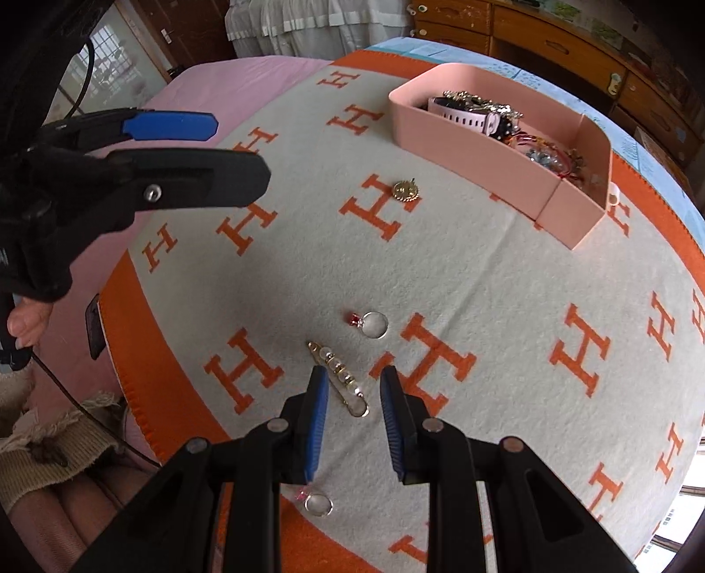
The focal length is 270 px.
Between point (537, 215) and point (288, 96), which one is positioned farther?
point (288, 96)

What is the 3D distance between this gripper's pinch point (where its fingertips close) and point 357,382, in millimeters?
21

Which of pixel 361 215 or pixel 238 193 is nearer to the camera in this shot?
pixel 238 193

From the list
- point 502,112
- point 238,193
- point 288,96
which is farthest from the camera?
point 288,96

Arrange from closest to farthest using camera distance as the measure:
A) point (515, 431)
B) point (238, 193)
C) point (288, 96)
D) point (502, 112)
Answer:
1. point (238, 193)
2. point (515, 431)
3. point (502, 112)
4. point (288, 96)

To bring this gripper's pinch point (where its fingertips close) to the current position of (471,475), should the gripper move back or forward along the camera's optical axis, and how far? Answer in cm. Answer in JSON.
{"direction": "back", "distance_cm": 7.5}

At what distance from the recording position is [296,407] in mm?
92

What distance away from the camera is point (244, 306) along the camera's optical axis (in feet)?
0.581

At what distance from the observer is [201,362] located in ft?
0.560

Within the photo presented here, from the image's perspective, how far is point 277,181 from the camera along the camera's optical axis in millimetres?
210

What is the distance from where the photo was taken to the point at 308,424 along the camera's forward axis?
3.16 inches

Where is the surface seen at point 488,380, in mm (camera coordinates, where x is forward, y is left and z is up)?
(134, -76, -43)

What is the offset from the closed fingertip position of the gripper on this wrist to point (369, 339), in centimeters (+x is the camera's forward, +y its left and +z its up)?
(2.5, -0.8, 1.6)

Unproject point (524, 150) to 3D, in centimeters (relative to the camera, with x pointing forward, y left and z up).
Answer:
(17.4, -15.1, 13.6)

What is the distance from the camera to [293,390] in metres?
0.153

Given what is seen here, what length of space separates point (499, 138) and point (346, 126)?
0.142 metres

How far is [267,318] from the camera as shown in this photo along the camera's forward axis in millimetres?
171

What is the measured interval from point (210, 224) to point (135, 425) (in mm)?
194

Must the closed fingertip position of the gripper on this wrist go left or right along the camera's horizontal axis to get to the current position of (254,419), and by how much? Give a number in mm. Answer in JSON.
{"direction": "left", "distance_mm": 63}

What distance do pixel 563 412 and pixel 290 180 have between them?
263 millimetres

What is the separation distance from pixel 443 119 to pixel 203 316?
22.2 cm

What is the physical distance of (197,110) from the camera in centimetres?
58.5

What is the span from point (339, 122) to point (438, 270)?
184 millimetres

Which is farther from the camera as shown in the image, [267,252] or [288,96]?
[288,96]

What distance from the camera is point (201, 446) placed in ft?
0.210

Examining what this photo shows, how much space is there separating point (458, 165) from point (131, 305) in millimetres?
325

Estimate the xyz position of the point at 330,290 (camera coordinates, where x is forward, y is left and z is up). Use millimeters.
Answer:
(168, 15, 9)
